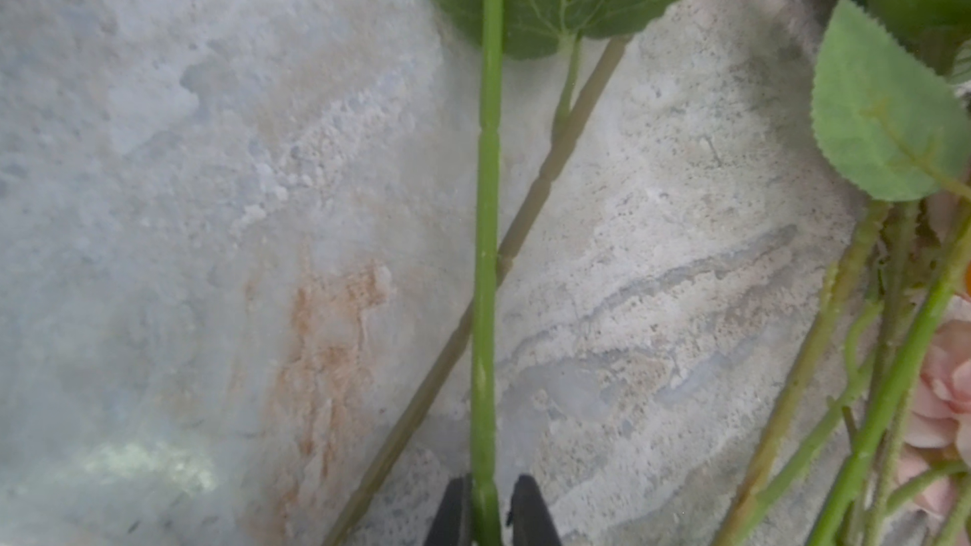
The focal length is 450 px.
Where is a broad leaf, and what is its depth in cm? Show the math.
Pixel: (892, 122)
Edge pixels: (817, 62), (951, 177)
Apparent size = sqrt((951 - 817)^2 + (177 - 62)^2) = 177 px
True size: about 4.5 cm
Depth = focal length * true size / apparent size = 450 * 4.5 / 177 = 11.4 cm
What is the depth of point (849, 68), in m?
0.118
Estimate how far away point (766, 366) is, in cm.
14.6
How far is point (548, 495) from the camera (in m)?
0.112
